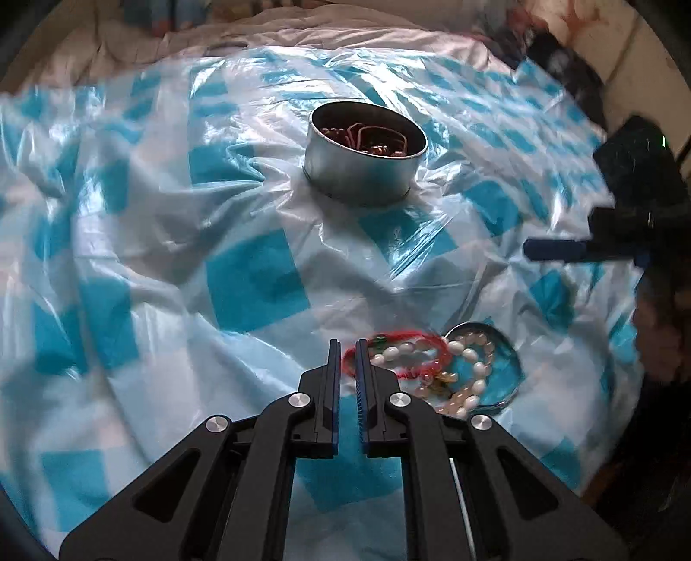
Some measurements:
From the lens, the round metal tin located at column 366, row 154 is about 16.5 cm away.
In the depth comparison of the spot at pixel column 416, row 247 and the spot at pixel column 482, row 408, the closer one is the spot at pixel column 482, row 408.
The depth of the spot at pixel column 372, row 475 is 9.5 cm.
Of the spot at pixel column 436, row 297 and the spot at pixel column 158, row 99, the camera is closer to the spot at pixel column 436, row 297.
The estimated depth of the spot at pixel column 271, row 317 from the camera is 15.0 cm.
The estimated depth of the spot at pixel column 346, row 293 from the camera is 15.8 cm.
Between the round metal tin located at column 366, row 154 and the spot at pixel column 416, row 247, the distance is 7.3 cm.
